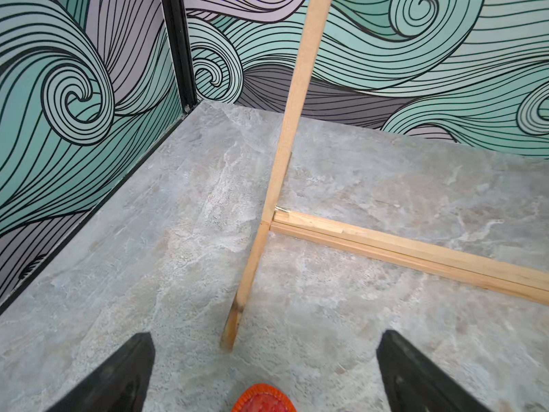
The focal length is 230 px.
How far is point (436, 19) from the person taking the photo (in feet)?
1.324

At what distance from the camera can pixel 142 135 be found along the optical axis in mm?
419

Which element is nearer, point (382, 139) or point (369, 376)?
point (369, 376)

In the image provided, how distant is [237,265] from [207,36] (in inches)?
17.71

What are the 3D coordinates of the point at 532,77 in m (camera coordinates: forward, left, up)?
(0.434, -0.457, 0.213)

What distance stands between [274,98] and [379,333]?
46.8 cm

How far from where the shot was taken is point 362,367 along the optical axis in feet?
0.658

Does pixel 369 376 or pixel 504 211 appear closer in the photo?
pixel 369 376

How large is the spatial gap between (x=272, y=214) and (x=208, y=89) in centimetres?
40.9

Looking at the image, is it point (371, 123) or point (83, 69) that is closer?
point (83, 69)

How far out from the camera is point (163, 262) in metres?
0.248

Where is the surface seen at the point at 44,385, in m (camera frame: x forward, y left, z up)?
(0.170, 0.182, -0.132)

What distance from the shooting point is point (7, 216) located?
235 millimetres

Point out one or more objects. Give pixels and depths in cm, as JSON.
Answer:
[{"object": "mottled insole", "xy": [263, 398], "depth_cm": 17.4}]

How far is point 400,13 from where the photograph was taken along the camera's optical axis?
406 mm

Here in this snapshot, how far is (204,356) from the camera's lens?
0.636ft

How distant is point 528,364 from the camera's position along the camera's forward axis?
21.8cm

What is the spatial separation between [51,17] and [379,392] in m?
0.471
